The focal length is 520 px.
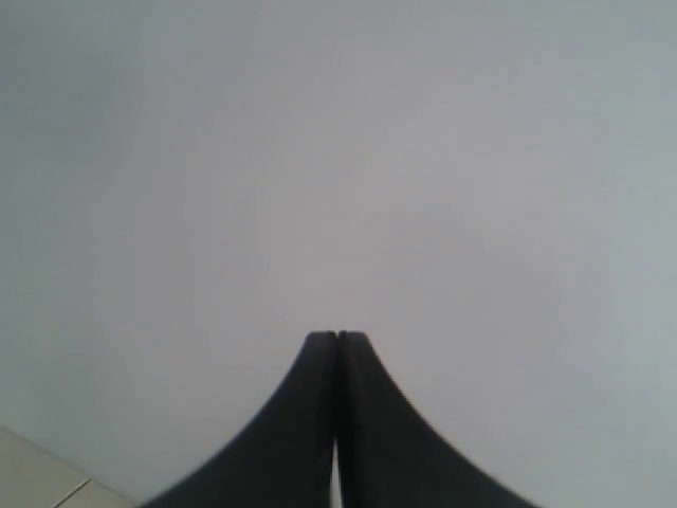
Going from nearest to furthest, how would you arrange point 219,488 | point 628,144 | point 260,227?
point 219,488 < point 628,144 < point 260,227

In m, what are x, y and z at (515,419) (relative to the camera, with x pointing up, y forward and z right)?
(-0.227, 0.630, 0.215)

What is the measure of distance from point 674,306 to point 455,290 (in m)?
0.233

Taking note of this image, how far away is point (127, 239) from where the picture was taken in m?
0.704

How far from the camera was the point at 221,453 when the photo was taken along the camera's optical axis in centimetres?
6.8

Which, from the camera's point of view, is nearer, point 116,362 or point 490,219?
point 490,219

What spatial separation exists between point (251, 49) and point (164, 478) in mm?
624

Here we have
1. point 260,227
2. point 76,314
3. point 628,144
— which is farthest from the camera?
point 76,314

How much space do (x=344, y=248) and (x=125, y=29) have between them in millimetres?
384

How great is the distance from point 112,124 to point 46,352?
36.4 centimetres

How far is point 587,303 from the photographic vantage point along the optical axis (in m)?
0.594

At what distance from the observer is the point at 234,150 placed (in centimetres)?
65.2

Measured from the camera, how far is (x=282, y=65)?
621 mm

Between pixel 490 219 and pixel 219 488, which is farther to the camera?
pixel 490 219

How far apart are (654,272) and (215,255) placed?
0.518 metres

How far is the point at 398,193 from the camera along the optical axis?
2.033 ft

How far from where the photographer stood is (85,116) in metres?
0.683

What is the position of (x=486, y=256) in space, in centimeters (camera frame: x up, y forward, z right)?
(-3.0, 60.9, 17.4)

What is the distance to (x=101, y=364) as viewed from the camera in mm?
765

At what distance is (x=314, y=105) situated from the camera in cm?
62.3

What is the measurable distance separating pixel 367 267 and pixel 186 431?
14.68 inches

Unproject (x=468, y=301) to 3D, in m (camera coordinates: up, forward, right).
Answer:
(-0.084, 0.620, 0.156)

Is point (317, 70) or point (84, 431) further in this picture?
point (84, 431)
